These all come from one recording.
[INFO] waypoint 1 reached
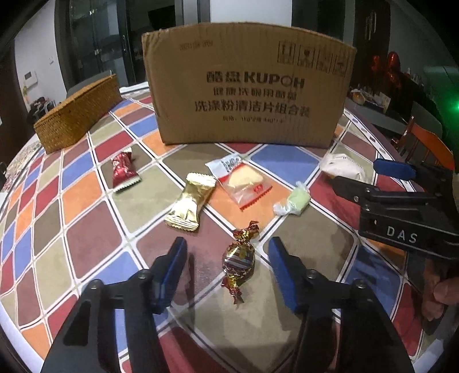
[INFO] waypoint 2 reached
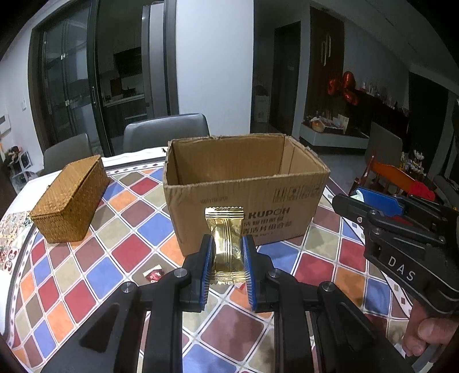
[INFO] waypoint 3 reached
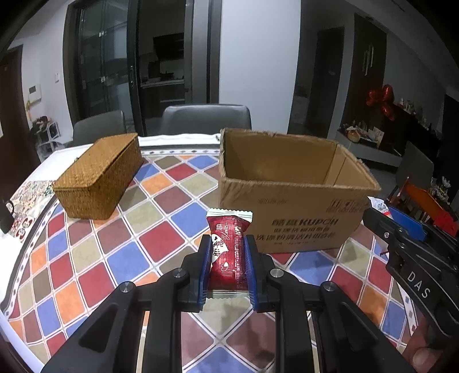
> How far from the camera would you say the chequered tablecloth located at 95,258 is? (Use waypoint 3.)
roughly 24.0 cm
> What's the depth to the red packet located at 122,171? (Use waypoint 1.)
roughly 16.9 cm
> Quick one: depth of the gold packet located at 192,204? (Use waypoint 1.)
roughly 14.9 cm
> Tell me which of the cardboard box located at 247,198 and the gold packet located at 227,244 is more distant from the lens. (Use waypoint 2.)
the cardboard box
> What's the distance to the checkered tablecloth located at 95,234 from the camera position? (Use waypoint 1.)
roughly 13.6 cm
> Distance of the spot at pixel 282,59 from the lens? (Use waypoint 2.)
roughly 239.1 cm
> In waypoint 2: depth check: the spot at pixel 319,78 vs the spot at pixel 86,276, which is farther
the spot at pixel 319,78
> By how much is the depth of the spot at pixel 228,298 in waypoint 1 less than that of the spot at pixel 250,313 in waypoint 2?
10.2 cm
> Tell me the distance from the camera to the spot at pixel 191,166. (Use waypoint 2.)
roughly 33.0 cm
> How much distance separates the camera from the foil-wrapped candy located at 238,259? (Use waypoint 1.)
roughly 10.9 cm
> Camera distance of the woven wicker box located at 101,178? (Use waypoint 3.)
roughly 28.1 cm
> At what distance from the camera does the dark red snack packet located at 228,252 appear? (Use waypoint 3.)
roughly 10.4 cm
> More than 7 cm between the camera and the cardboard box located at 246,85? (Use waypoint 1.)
yes
